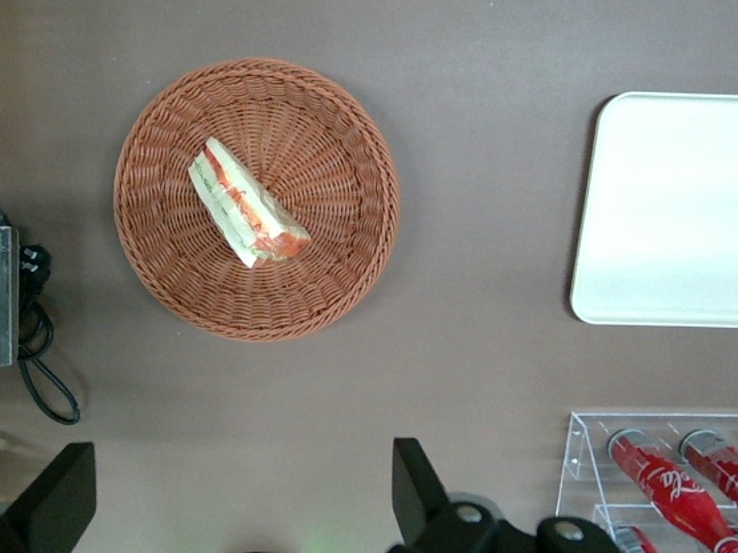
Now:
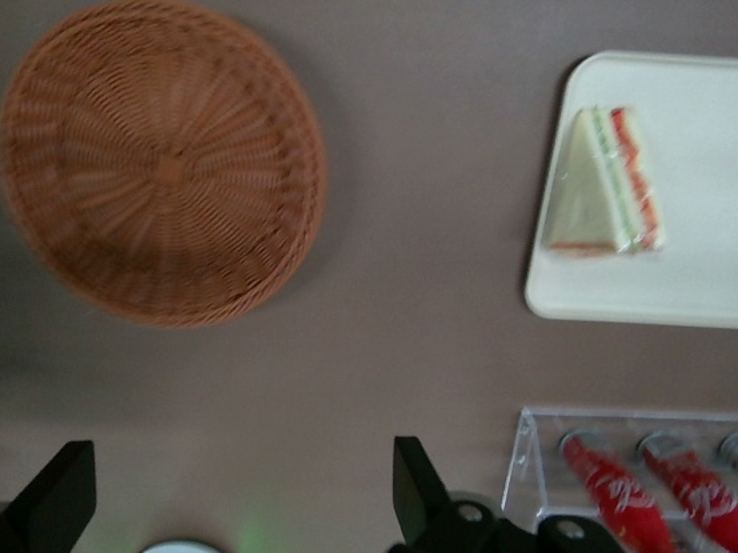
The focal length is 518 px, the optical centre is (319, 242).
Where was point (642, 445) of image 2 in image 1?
[686, 442]
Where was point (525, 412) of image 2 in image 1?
[575, 414]
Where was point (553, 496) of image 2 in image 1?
[607, 494]
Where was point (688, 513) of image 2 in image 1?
[736, 503]
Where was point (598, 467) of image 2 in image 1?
[648, 461]
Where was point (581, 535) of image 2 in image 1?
on the gripper
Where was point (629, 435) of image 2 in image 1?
[672, 433]
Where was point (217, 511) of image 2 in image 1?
[289, 522]
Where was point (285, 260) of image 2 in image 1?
[364, 277]
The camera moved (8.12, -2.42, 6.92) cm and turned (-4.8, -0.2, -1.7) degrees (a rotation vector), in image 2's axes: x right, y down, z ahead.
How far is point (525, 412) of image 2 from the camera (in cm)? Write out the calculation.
Match in image 1: (575, 414)
Lens distortion: small
Without the rotation = (575, 414) rotated by (4.8, 0.2, 1.7) degrees = (567, 375)
Shift in x = 567 - 525 = 42 px
Pixels from centre = 567 - 319 = 248 px
Depth = (focal length * move right - pixels from centre * move ahead) / shift = (518 * 8.12 - 248 * 6.92) / 42 = (4206.16 - 1716.16) / 42 = 2490 / 42 = 59.3 cm
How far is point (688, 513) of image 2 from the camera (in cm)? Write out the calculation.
Match in image 1: (736, 503)
Lens distortion: small
Without the rotation = (736, 503) rotated by (4.8, 0.2, 1.7) degrees = (716, 463)
Shift in y = 463 - 513 = -50 px
Pixels from centre = 463 - 242 = 221 px
Depth = (focal length * move down - pixels from centre * move ahead) / shift = (518 * (-2.42) - 221 * 6.92) / (-50) = (-1253.56 - 1529.32) / (-50) = -2782.88 / (-50) = 55.7 cm
